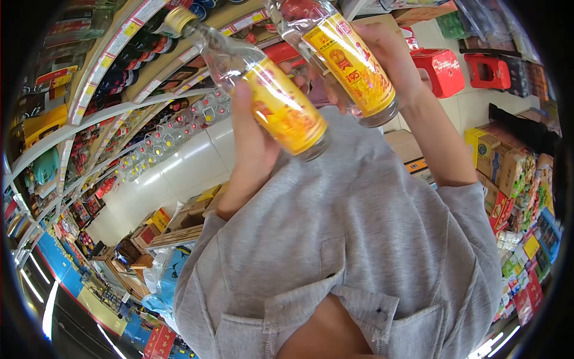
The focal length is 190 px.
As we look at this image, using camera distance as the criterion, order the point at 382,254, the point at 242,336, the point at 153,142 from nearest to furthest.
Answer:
the point at 242,336
the point at 382,254
the point at 153,142

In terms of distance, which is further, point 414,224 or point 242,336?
point 414,224

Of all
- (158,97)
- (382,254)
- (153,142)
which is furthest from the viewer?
(153,142)

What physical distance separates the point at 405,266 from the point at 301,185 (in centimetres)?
17.2

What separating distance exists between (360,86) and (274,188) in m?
0.170

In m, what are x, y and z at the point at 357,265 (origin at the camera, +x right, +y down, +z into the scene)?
(0.066, 0.075, 0.148)

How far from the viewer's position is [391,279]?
0.435 ft

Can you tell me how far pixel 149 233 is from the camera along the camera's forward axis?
1.766 m

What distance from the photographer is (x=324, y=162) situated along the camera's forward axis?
28.6cm

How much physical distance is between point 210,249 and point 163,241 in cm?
139.7

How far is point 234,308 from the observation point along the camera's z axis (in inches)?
6.06

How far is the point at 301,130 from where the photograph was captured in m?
0.198

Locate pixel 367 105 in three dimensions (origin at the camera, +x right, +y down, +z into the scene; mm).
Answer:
(86, -81, 167)

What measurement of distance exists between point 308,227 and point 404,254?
0.108m

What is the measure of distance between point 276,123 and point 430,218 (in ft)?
0.690

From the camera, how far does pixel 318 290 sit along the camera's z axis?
0.133 m

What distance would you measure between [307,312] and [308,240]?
0.077 m

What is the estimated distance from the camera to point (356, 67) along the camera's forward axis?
14.0cm

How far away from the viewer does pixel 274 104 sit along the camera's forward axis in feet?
0.582

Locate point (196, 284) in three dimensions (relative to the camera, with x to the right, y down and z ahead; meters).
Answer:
(-0.106, 0.120, 0.179)

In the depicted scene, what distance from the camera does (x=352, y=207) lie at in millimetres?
206

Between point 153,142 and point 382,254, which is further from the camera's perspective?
point 153,142
